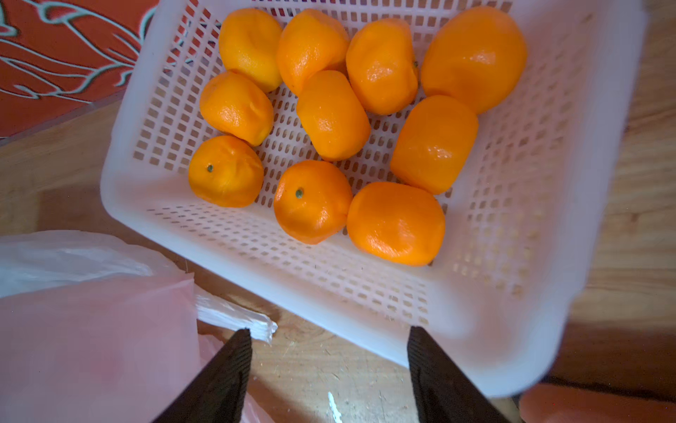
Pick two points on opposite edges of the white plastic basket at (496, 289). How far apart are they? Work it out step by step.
Physical size ≈ 35.2 cm
Edge pixels: (127, 90), (603, 207)
Size in pixels = sqrt((603 - 127)^2 + (207 - 90)^2) = 490 px
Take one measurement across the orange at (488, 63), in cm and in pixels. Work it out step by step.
Physical size ≈ 6.9 cm
Edge pixels: (432, 40), (519, 77)
Size in pixels = sqrt((519 - 432)^2 + (77 - 40)^2) = 95 px
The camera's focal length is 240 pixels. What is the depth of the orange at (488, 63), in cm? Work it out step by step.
Distance from the camera = focal length * physical size / size in pixels = 240 * 6.9 / 95 = 17.4 cm
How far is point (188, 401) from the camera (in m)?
0.06
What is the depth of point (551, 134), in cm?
13.8
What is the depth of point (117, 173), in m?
0.21
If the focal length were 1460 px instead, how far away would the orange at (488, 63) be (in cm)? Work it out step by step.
Distance from the camera = focal length * physical size / size in pixels = 1460 * 6.9 / 95 = 106.0 cm
